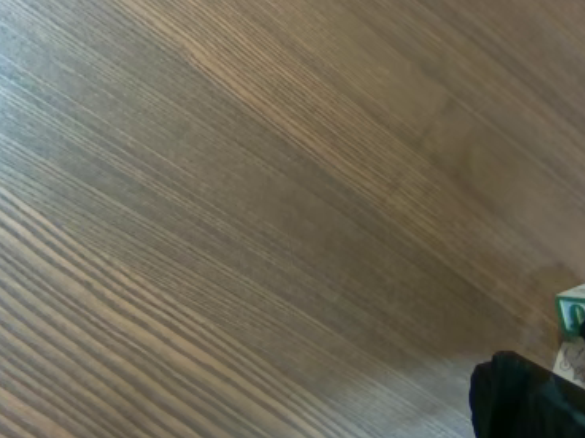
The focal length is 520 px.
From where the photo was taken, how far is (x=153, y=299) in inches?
11.18

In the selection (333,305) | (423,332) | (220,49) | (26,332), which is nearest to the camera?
(26,332)

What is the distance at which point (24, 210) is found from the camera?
0.260m

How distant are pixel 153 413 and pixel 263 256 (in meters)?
0.107

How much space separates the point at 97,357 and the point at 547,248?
0.319 meters

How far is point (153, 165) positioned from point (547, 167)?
28.9 centimetres

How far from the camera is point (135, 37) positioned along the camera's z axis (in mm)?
287

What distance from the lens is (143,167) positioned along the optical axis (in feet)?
0.936

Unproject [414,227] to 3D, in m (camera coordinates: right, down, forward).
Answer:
(0.079, 0.005, 0.352)

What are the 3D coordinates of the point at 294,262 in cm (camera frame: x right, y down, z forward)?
(0.1, 2.6, 31.8)

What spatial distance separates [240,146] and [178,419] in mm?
160

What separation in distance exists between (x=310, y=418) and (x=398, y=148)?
18.0 cm

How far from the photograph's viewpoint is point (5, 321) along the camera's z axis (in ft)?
0.833

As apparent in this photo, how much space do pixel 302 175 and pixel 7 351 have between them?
0.634 feet

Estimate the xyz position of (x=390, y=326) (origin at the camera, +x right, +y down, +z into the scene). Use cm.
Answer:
(6.1, 6.8, 34.1)

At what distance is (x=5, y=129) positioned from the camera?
25.7 cm

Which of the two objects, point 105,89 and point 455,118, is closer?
point 105,89

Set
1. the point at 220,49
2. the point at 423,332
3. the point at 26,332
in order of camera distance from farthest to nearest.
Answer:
the point at 423,332
the point at 220,49
the point at 26,332

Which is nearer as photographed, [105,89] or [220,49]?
[105,89]

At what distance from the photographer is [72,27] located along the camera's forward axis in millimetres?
273

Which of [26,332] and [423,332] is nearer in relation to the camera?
[26,332]

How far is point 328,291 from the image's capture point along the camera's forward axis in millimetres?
326

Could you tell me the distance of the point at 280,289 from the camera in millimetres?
314
